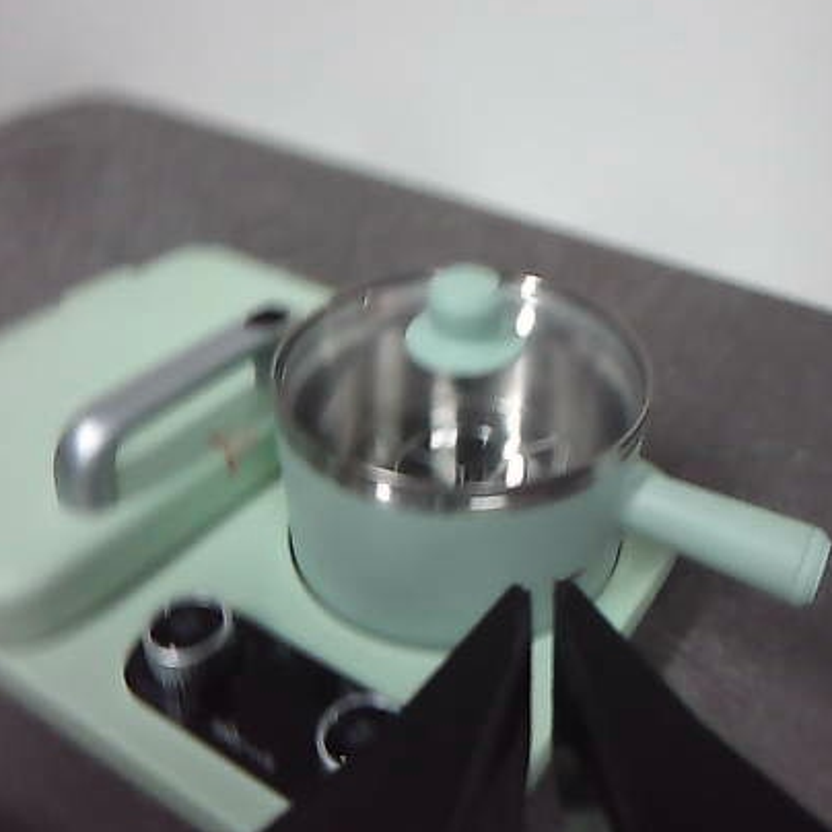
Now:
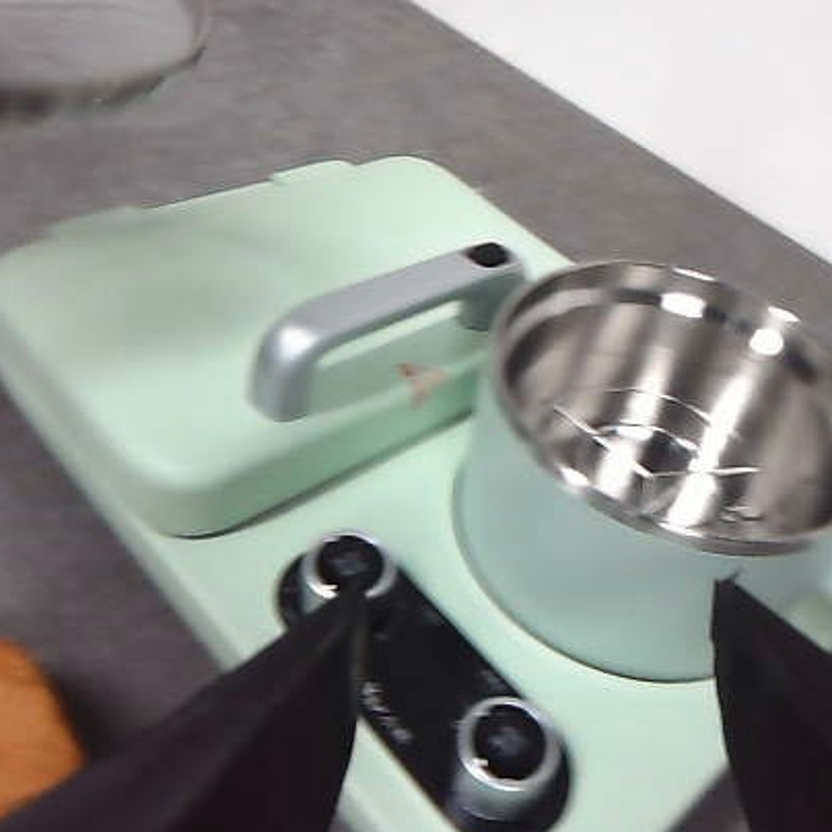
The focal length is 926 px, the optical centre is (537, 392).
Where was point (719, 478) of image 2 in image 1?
[532, 456]
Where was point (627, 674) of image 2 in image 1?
hidden
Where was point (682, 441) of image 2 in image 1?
[491, 433]
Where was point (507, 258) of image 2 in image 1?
[282, 314]
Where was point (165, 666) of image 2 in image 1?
[50, 775]
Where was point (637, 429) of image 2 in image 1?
[445, 433]
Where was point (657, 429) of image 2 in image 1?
[463, 427]
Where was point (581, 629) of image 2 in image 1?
[418, 618]
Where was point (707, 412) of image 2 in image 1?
[502, 400]
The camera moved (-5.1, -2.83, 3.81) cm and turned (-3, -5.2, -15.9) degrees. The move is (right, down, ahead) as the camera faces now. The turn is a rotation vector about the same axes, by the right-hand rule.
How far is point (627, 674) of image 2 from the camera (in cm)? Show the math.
Match in image 1: hidden, so can't triangulate
Estimated depth ≈ 35.5 cm
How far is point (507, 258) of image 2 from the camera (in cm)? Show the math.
Match in image 1: (282, 314)
Lens distortion: small
Corrected for the turn = (282, 314) rotated by (3, 5.2, 15.9) degrees = (405, 213)
Disparity in x = 405 − 507 = -102 px
Pixels from centre = 405 − 537 = -132 px
Depth = (focal length × move right − pixels from centre × move ahead) ÷ disparity = (926 × (-5.1) − (-132) × 3.81) ÷ (-102) = (-4722.6 − (-502.92)) ÷ (-102) = -4219.68 ÷ (-102) = 41.4 cm
